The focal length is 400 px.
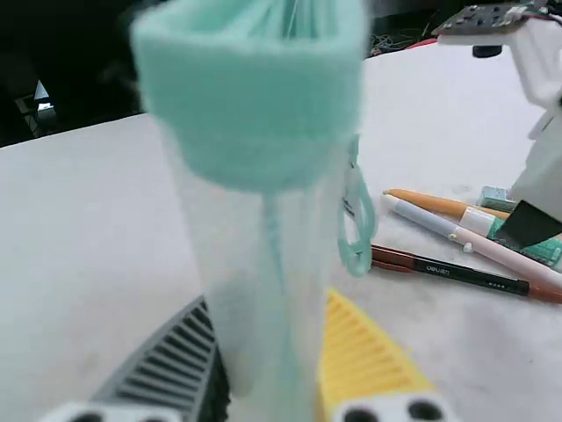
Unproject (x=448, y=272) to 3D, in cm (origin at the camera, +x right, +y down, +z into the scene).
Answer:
(11.1, 4.1, 26.6)

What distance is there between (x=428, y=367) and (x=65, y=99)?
0.601 meters

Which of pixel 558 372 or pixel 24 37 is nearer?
pixel 558 372

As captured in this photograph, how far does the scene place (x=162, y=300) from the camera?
0.273 m

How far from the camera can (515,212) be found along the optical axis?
209 millimetres

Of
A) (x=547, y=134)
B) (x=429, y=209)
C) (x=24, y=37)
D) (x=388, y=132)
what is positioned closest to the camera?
(x=547, y=134)

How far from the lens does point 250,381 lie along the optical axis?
0.128 meters

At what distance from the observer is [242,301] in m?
0.124

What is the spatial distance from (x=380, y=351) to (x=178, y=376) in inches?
2.39

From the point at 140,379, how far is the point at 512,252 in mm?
252

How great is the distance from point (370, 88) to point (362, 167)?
5.65 inches

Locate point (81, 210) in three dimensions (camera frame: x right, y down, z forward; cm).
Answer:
(-17.2, 0.0, 34.2)

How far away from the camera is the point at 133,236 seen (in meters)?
0.317

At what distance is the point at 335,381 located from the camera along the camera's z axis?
0.114 meters

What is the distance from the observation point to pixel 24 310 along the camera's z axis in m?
0.271

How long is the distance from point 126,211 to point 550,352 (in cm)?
31.8

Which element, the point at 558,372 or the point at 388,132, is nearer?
the point at 558,372

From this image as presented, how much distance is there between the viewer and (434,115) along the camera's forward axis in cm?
41.2

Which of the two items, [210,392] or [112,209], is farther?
[112,209]

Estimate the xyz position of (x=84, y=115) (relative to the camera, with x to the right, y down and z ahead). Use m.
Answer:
(-0.303, -0.147, 0.613)

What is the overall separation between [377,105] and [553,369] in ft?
0.981

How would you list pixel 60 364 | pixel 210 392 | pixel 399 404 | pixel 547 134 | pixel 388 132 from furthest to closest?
1. pixel 388 132
2. pixel 60 364
3. pixel 547 134
4. pixel 210 392
5. pixel 399 404

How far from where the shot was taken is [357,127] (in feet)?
1.293
